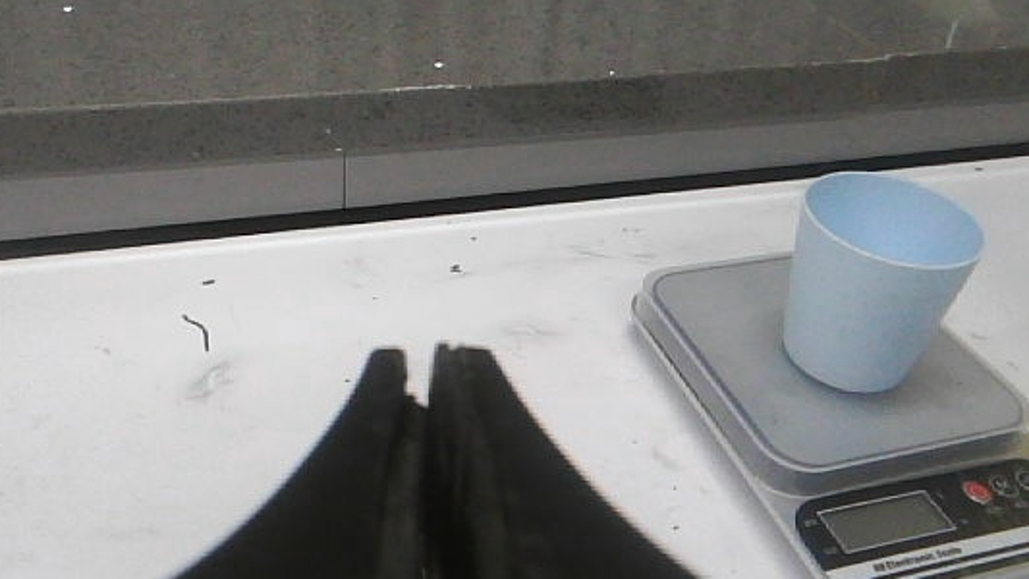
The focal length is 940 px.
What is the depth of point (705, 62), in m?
0.621
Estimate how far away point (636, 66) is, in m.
0.613
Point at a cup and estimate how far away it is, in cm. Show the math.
Position in the image: (887, 234)
Opposite edges: (816, 376), (913, 183)
Apparent size = sqrt((913 - 816)^2 + (376 - 183)^2) = 216 px
Real size: about 10.0 cm
Distance from the camera = focal length * real size / apparent size = 940 * 10.0 / 216 = 43.5 cm
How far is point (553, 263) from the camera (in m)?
0.586
